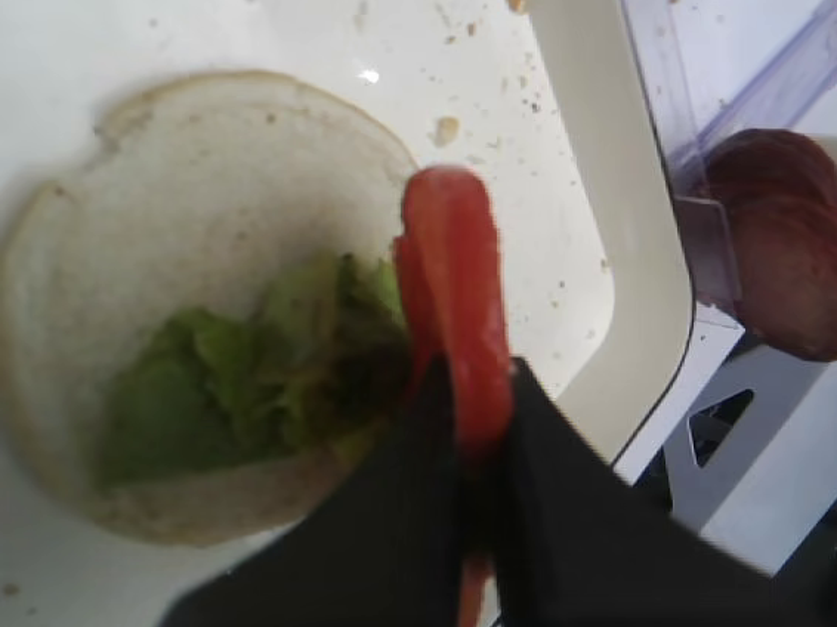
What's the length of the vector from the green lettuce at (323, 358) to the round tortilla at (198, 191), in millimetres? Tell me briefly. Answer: As the crow flies, the green lettuce at (323, 358) to the round tortilla at (198, 191) is 37mm.
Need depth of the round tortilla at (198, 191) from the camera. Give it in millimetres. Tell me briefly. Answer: Measured from the camera, the round tortilla at (198, 191) is 126mm away.
